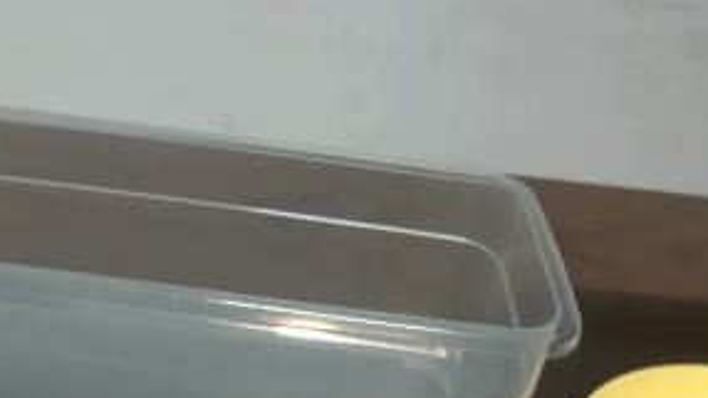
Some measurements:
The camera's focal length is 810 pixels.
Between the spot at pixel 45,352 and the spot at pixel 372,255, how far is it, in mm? 165
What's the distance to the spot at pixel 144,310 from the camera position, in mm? 245
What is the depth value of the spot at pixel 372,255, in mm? 379
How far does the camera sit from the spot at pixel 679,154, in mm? 620
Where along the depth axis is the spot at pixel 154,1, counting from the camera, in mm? 564
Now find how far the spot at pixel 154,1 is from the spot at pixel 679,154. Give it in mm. 398
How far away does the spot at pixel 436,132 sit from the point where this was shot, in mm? 608
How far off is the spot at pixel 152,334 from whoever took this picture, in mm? 253
